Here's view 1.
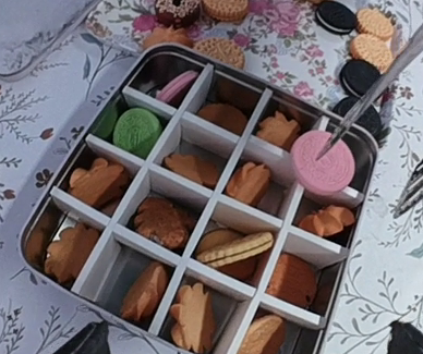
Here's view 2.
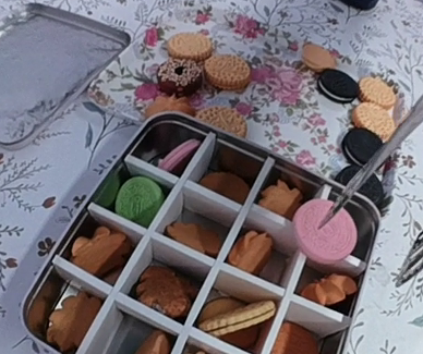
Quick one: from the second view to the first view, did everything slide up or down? up
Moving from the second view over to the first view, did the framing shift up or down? down
